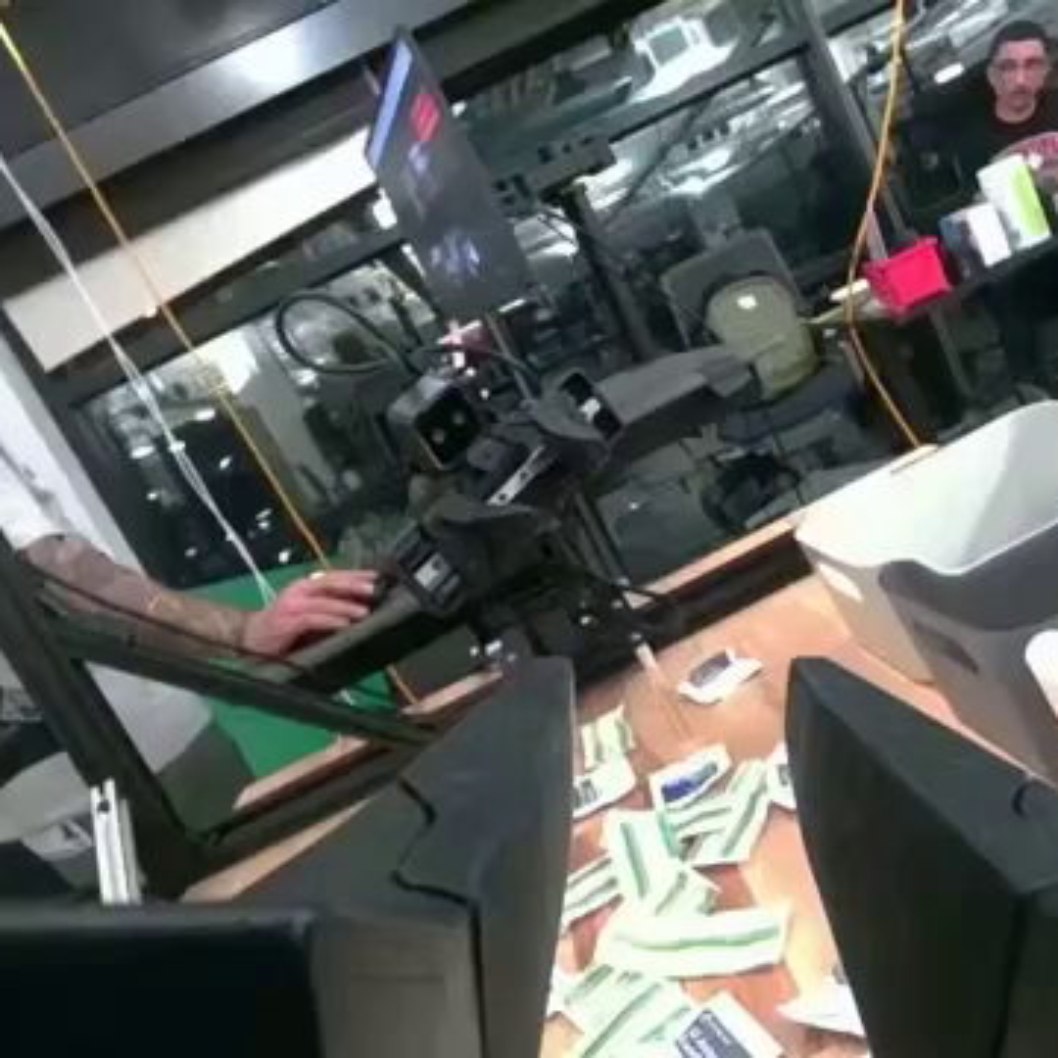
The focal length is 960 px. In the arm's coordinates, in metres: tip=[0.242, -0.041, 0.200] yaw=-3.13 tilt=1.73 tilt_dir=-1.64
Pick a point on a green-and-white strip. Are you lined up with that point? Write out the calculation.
Green-and-white strip: pixel (733, 941)
Going straight down, the gripper lands: below the image
Gap right in the image ≈ -0.049 m
Gap up in the image ≈ 0.257 m
Image right, in the arm's axes = (cos(yaw), sin(yaw)) = (cos(-3.13), sin(-3.13)) = (-1.000, -0.012)
Image up, in the arm's axes = (-sin(yaw), cos(yaw)) = (0.012, -1.000)
Move = gap right * image right + gap up * image up = -0.049 * (-1.000, -0.012) + 0.257 * (0.012, -1.000) = (0.052, -0.256) m
Goal = tip + move = (0.242, -0.041) + (0.052, -0.256) = (0.294, -0.297) m
Distance to move = sqrt(0.052^2 + (-0.256)^2) = 0.261 m
Lined up (within 0.02 m)? 0.261 >= 0.02, so no
